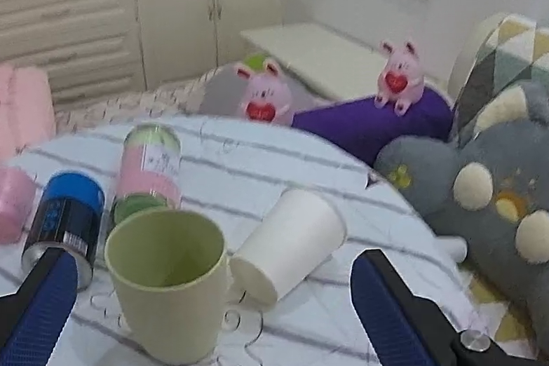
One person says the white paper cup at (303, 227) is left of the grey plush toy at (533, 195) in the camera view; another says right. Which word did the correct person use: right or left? left
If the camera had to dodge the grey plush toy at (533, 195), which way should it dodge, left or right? left
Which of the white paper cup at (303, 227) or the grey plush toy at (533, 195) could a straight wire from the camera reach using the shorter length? the white paper cup
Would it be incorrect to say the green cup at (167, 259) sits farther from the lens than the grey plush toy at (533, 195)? yes
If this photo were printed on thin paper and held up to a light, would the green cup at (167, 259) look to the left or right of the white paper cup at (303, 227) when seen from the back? right
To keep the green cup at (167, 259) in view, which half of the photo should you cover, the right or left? right
